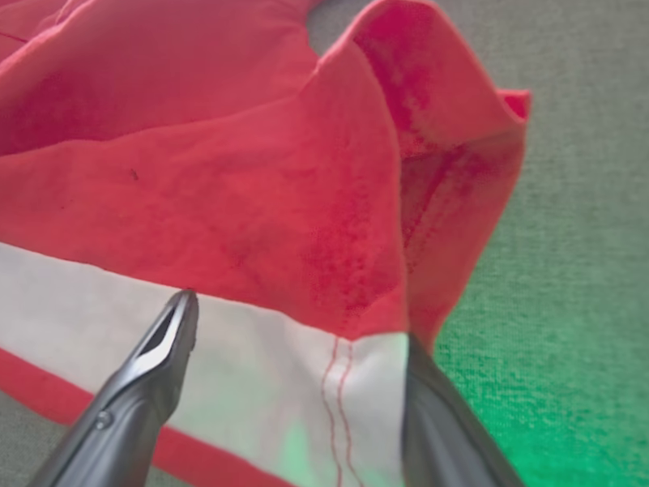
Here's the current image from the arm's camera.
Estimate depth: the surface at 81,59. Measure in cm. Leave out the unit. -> 13
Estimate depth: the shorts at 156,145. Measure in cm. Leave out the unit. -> 13
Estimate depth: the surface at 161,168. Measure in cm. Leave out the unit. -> 13
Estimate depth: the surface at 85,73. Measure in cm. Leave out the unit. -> 13
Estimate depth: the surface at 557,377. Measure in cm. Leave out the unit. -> 8
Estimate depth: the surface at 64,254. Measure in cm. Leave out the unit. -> 13
